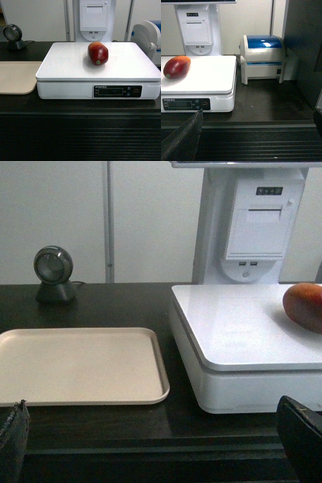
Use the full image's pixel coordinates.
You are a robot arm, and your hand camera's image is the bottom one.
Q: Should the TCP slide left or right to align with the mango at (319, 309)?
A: Right.
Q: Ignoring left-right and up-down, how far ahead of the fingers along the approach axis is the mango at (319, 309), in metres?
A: 0.28 meters.
